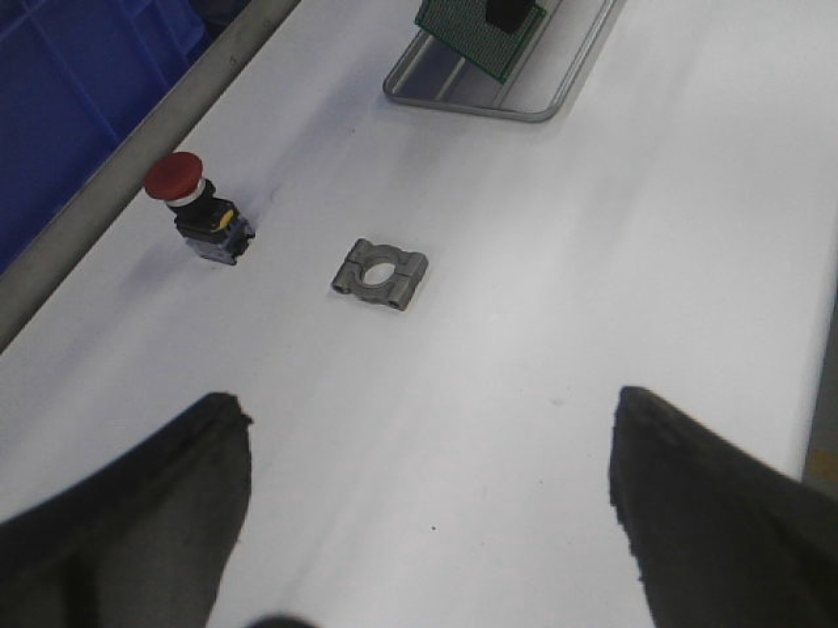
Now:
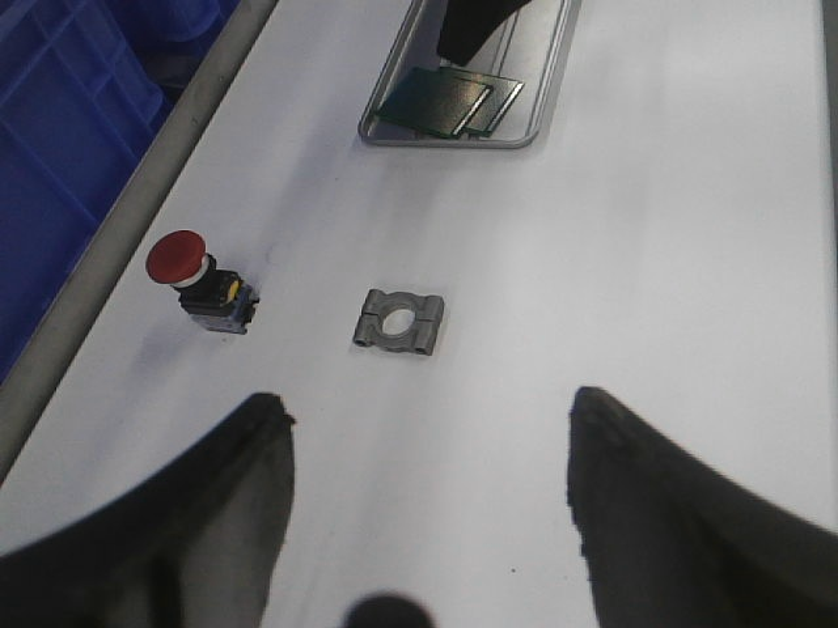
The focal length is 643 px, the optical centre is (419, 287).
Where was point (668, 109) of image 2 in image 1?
[696, 101]
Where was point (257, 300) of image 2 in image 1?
[252, 235]
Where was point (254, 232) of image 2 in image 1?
[265, 171]
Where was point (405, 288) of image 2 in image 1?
[393, 242]
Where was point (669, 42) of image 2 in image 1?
[714, 34]
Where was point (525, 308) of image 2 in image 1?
[506, 278]
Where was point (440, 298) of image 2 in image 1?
[423, 256]
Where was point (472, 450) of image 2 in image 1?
[421, 407]
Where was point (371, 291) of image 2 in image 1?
[359, 240]
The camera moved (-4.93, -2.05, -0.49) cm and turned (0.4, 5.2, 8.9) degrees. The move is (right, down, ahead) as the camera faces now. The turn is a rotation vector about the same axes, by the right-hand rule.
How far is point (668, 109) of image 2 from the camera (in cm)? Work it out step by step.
Match in image 1: (696, 101)
Lens distortion: small
With the camera's turn undone = (696, 101) rotated by (-0.4, -5.2, -8.9) degrees = (599, 77)
Parallax in x = 599 − 668 = -69 px
Pixels from centre = 599 − 419 = 180 px
Depth = (focal length × move right − pixels from centre × move ahead) / parallax = (643 × (-4.93) − 180 × (-0.49)) / (-69) = (-3169.99 − (-88.2)) / (-69) = -3081.79 / (-69) = 44.7 cm
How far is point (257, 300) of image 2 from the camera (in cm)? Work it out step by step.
Match in image 1: (252, 235)
Lens distortion: small
With the camera's turn undone = (252, 235) rotated by (-0.4, -5.2, -8.9) degrees = (182, 270)
Parallax in x = 182 − 257 = -75 px
Pixels from centre = 182 − 419 = -237 px
Depth = (focal length × move right − pixels from centre × move ahead) / parallax = (643 × (-4.93) − (-237) × (-0.49)) / (-75) = (-3169.99 − 116.13) / (-75) = -3286.12 / (-75) = 43.8 cm
